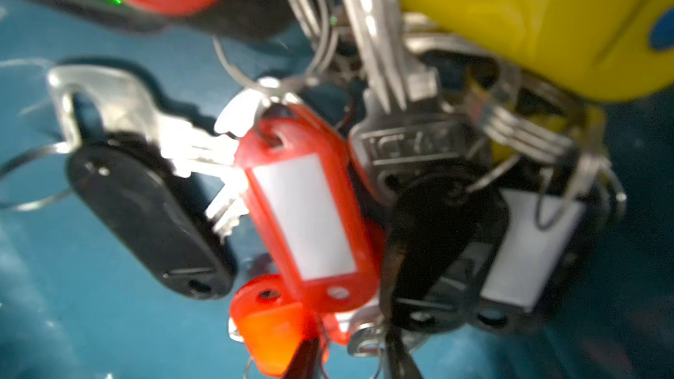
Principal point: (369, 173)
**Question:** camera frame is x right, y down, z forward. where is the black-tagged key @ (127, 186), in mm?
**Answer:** (-51, 2, 68)

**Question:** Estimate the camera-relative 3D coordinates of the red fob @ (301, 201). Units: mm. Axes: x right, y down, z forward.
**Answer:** (-11, 5, 58)

